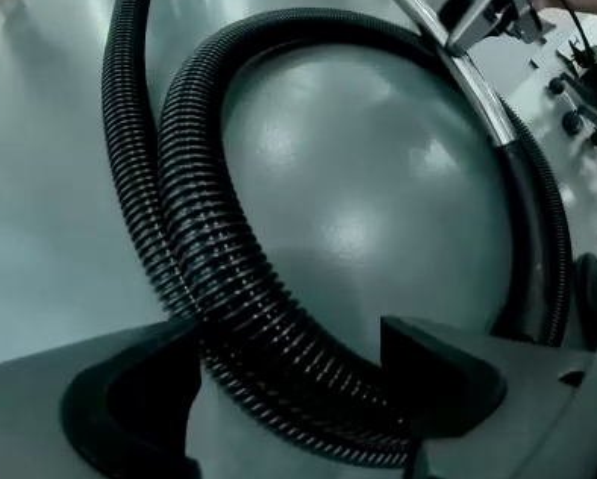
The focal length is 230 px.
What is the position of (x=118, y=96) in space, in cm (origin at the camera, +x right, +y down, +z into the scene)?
(-12.8, -9.8, 11.7)

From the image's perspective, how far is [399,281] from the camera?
169mm

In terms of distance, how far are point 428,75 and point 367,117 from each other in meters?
0.169

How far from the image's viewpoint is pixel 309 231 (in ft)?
0.538

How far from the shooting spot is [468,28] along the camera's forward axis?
162 mm

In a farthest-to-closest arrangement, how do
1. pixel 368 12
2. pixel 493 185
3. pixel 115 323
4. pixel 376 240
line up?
1. pixel 368 12
2. pixel 493 185
3. pixel 376 240
4. pixel 115 323

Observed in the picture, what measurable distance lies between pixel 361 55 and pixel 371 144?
14.7cm

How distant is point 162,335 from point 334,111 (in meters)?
0.218

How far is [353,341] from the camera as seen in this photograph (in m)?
0.151

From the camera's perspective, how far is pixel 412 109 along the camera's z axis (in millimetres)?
225

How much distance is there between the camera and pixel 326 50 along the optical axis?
0.221 meters

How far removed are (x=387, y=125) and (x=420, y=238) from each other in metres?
0.123

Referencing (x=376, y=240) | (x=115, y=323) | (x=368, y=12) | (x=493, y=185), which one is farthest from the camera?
(x=368, y=12)

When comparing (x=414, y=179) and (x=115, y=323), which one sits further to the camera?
(x=414, y=179)

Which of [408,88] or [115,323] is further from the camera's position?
[408,88]

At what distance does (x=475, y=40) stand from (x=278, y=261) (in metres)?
0.336

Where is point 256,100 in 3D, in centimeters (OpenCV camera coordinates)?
(-3.8, -12.5, 18.2)

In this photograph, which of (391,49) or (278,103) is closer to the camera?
(278,103)

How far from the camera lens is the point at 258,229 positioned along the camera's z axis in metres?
0.157

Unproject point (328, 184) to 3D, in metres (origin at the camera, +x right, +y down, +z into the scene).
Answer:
(0.024, -0.043, 0.176)

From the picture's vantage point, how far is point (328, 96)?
201 mm

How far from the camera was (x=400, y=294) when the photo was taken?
0.166 m

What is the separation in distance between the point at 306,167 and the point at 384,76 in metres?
0.181
